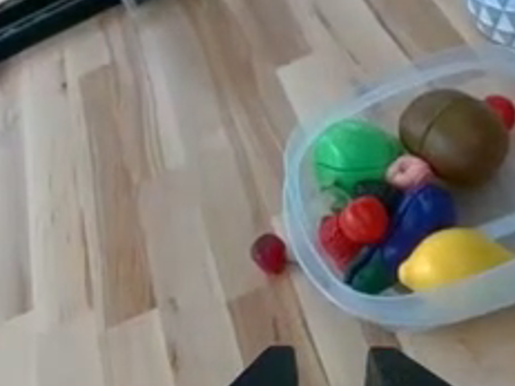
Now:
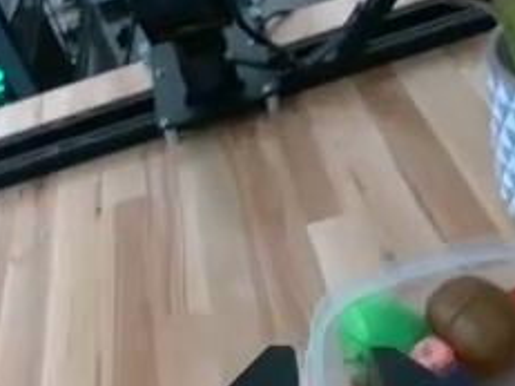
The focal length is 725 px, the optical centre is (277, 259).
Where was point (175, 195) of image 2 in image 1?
[139, 59]
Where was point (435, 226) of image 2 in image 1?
[405, 52]
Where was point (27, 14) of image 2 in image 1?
out of view
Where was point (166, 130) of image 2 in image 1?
out of view
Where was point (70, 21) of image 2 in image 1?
out of view
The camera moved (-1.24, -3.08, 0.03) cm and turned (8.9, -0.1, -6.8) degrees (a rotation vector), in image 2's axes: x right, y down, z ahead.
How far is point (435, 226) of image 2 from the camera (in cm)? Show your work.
In image 1: (405, 52)
Lens distortion: small
Corrected for the turn = (405, 52) rotated by (-8.9, 0.1, 6.8) degrees = (419, 185)
Parallax in y = 185 − 226 = -41 px
Pixels from centre = 185 − 259 = -74 px
Depth = (focal length × move down − pixels from centre × move ahead) / parallax = (725 × (-3.08) − (-74) × 0.03) / (-41) = (-2233 − (-2.22)) / (-41) = -2230.78 / (-41) = 54.4 cm
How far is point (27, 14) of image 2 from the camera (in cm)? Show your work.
In image 1: out of view, so can't triangulate
Depth ≈ 186.9 cm
